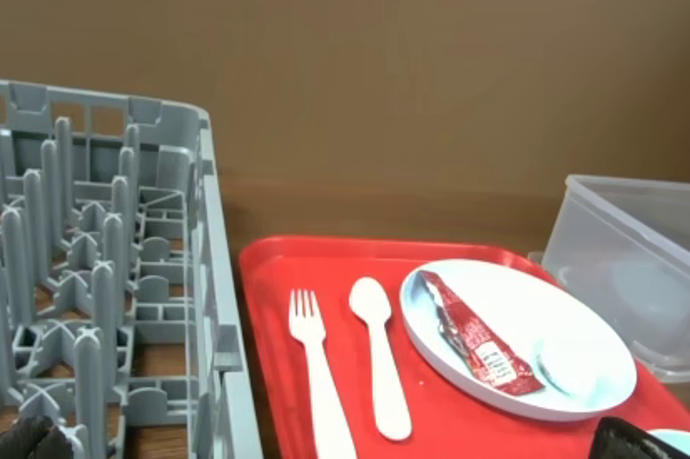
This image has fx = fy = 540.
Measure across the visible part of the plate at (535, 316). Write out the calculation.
Physical size ≈ 17.7 cm
Edges: (402, 294), (631, 392)
Size in the image = sqrt((631 - 402)^2 + (392 - 294)^2) = 249 px
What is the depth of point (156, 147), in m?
0.50
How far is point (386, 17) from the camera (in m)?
0.58
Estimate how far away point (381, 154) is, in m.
0.67
